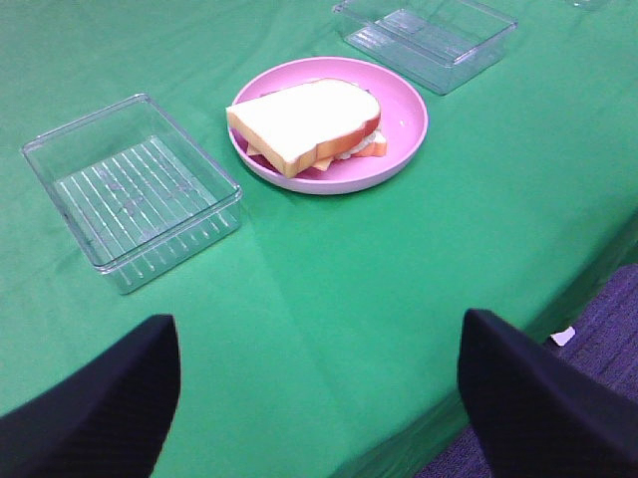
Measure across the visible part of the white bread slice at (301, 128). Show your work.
Real span ≈ 13.6 cm
Opposite edges: (252, 144), (379, 104)
Apparent span = √((379 − 252)² + (144 − 104)²) = 133 px
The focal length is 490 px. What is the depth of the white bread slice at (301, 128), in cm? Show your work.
Distance = focal length × real span / apparent span = 490 × 13.6 / 133 = 50.1 cm
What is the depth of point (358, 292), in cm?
41.6
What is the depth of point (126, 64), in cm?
64.8
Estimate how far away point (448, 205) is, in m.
0.477
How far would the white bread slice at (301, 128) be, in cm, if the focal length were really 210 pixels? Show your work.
Distance = focal length × real span / apparent span = 210 × 13.6 / 133 = 21.5 cm
